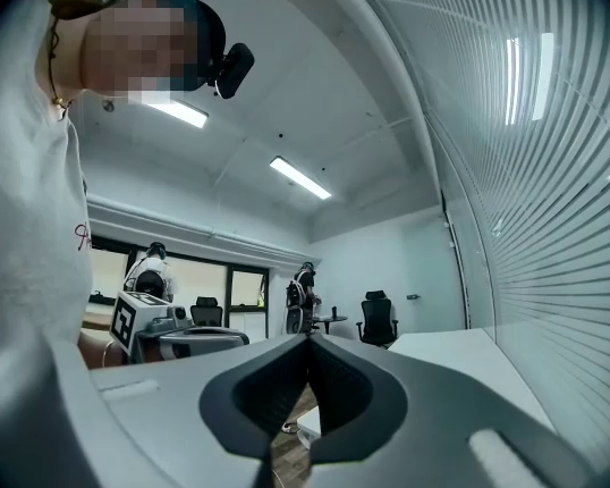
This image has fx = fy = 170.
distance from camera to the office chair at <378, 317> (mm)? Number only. 2725
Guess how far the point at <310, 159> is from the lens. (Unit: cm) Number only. 297.2
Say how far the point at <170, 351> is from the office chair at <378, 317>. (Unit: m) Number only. 3.179
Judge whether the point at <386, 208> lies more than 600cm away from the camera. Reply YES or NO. NO.
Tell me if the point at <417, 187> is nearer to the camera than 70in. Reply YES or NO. NO.
